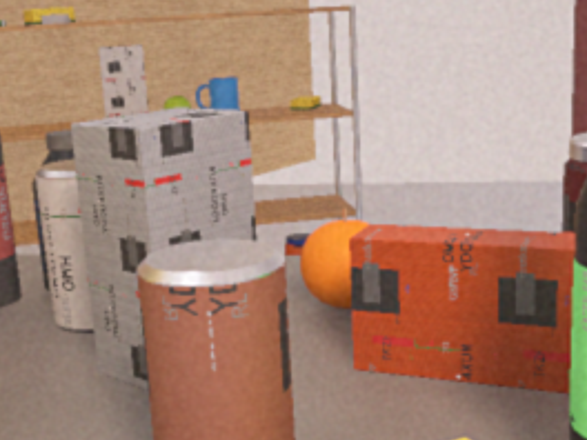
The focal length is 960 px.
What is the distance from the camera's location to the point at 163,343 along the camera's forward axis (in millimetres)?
409

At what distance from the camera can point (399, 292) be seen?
58.6 cm

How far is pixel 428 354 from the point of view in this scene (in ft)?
1.928

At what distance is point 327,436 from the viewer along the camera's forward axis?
0.518 m

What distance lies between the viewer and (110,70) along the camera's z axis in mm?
2255

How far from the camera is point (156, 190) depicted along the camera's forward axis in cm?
56.0

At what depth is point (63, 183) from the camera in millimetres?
681

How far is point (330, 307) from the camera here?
2.429ft
